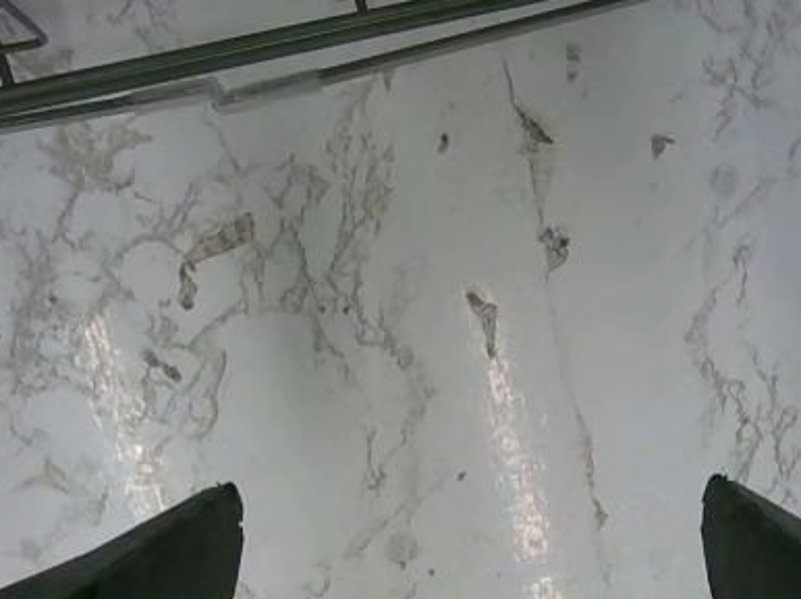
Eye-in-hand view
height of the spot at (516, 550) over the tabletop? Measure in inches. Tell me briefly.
Its height is 0.0 inches.
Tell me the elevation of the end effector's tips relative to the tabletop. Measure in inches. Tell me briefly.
The tips are 6.4 inches up.
